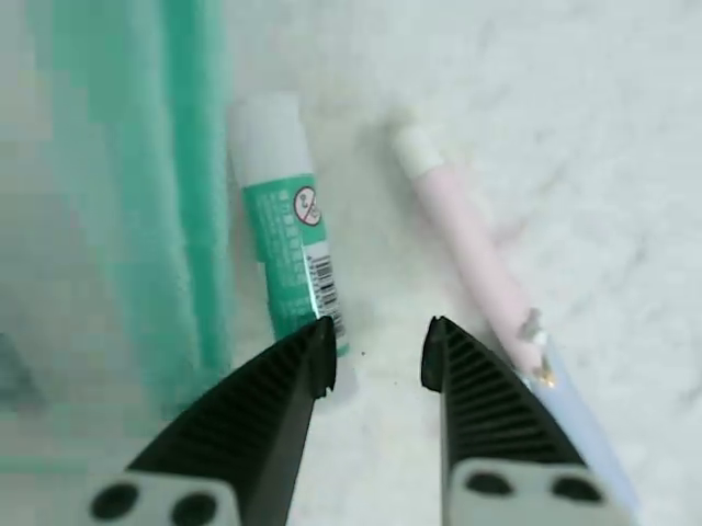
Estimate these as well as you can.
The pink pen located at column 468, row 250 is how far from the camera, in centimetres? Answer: Approx. 15.3 centimetres
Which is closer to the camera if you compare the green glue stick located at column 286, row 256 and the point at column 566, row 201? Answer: The green glue stick located at column 286, row 256
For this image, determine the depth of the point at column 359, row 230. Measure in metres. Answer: Approx. 0.155 metres
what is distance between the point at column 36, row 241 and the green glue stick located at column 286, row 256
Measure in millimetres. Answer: Approx. 73 millimetres
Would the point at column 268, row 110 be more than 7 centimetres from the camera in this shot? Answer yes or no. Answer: Yes
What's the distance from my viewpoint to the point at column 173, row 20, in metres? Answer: Approx. 0.140 metres
